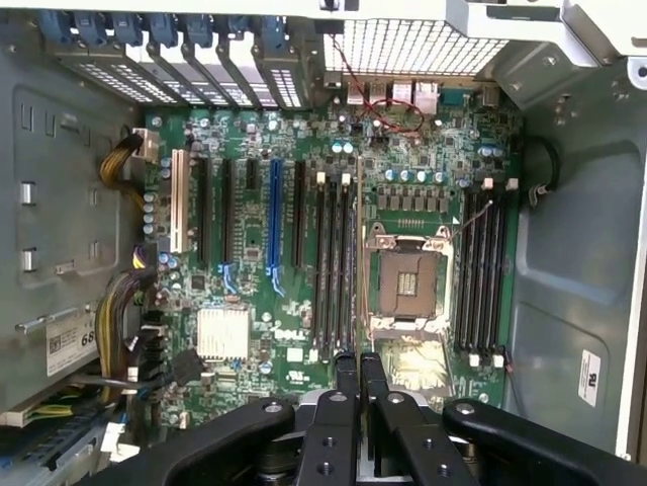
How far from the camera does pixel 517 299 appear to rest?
33.6 centimetres

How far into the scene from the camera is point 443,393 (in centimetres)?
34.8

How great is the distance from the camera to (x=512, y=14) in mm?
198

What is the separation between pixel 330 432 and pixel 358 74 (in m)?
0.273

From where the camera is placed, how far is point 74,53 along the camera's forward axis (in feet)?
0.756

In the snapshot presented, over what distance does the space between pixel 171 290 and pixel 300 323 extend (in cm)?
11.8

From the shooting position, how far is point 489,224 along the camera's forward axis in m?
0.336

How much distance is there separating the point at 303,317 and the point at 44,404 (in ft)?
0.673

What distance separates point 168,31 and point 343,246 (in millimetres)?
200

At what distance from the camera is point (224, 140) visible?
341mm

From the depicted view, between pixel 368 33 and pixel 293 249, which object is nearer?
pixel 368 33

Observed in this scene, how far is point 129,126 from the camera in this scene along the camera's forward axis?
33.0 centimetres

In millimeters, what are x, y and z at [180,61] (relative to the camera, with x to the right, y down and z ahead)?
(-86, -112, 238)

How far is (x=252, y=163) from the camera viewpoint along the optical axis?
0.334m

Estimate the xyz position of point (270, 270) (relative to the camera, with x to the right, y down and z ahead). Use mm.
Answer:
(-44, 20, 335)

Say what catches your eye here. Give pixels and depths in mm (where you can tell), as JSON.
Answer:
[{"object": "silver finned heatsink", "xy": [222, 333], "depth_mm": 342}, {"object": "ram", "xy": [359, 263]}, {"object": "square metal-framed CPU socket", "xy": [409, 285], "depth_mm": 344}]

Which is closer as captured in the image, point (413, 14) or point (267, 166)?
point (413, 14)

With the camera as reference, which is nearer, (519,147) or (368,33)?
(368,33)
